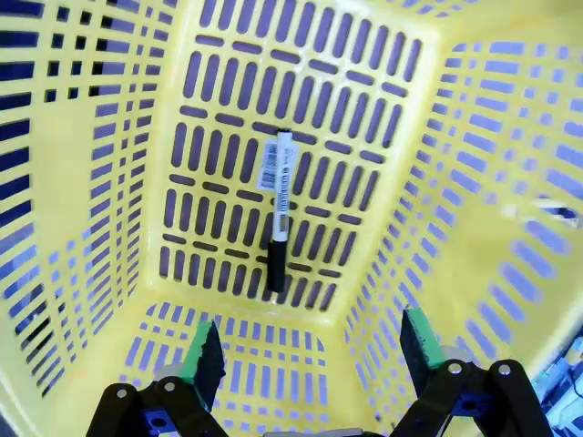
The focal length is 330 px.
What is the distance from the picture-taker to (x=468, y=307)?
5.96 inches

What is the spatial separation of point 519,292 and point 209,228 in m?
0.225

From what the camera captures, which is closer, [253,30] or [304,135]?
[253,30]

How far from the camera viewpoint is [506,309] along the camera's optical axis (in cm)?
12.6

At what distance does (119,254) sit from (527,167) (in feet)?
0.862

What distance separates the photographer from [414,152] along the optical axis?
9.04 inches

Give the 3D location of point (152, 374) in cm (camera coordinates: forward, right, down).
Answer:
(21.6, -10.4, 11.6)

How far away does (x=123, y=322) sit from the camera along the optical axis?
23.9cm

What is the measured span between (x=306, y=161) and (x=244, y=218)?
67mm

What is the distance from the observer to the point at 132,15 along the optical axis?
0.141 metres

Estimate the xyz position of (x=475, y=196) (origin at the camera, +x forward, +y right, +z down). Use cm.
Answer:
(16.1, 10.2, -1.4)

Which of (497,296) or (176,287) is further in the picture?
(176,287)

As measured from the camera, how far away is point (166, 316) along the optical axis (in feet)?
0.881

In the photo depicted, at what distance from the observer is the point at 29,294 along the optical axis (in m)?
0.126

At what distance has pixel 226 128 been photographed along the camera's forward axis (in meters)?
0.233

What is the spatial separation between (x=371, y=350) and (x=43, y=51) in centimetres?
27.6

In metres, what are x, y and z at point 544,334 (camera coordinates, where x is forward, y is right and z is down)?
(0.102, 0.105, 0.047)

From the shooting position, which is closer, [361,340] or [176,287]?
[361,340]

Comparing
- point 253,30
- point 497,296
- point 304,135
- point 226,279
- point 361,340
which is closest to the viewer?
point 497,296

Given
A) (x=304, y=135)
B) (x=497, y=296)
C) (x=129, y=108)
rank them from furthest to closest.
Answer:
1. (x=304, y=135)
2. (x=129, y=108)
3. (x=497, y=296)

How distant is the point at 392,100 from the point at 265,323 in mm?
218

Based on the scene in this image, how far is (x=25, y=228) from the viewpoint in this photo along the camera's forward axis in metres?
0.115

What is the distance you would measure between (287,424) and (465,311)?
151 mm
